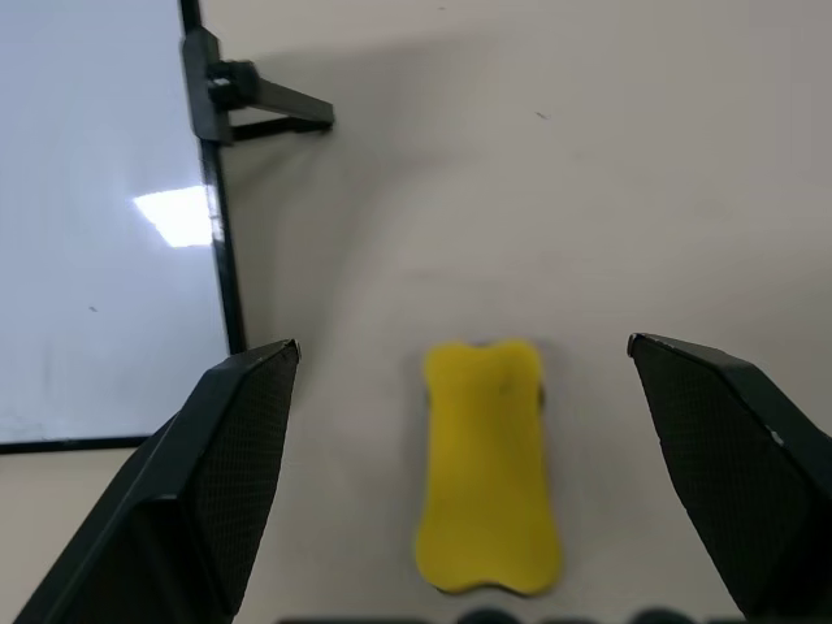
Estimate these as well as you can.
### Let me know the depth of the yellow eraser. Report lengths in centimetres. Leave out the unit.
15.5

### The yellow eraser width in centimetres? Leave out the unit.
3.6

### How long is the yellow eraser, measured along its longest visible side in centimetres? Leave out the unit.
7.2

